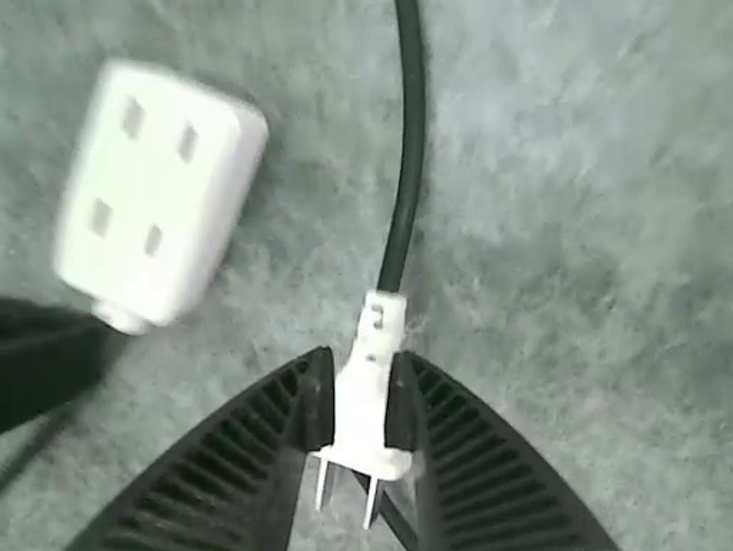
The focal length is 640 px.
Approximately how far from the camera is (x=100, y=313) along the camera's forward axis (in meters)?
0.150

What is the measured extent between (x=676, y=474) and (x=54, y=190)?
0.167 m

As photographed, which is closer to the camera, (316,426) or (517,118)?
(316,426)

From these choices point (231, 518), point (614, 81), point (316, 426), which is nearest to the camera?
point (231, 518)

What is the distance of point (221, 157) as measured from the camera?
13.6cm

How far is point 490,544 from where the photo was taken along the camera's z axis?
0.270 ft

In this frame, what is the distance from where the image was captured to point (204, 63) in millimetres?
154

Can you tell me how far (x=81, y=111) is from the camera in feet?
0.521

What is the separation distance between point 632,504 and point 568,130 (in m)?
0.091

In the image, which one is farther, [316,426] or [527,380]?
[527,380]

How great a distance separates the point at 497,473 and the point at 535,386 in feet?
0.213

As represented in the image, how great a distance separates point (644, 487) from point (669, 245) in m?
0.059

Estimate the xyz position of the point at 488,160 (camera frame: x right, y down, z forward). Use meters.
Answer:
(0.029, -0.027, 0.151)

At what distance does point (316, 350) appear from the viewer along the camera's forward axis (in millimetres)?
129

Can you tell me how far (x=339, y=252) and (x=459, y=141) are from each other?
3.9cm

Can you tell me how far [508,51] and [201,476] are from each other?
0.368 feet

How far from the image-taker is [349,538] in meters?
0.166

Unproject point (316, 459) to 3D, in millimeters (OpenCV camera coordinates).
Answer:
(-13, 47, 165)

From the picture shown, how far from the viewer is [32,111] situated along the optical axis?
15.9 cm

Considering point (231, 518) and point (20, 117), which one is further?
point (20, 117)

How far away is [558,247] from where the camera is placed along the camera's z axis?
0.152 meters

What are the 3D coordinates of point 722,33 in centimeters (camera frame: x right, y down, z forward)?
(8.0, -5.5, 14.5)

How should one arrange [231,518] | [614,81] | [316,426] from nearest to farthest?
[231,518] < [316,426] < [614,81]
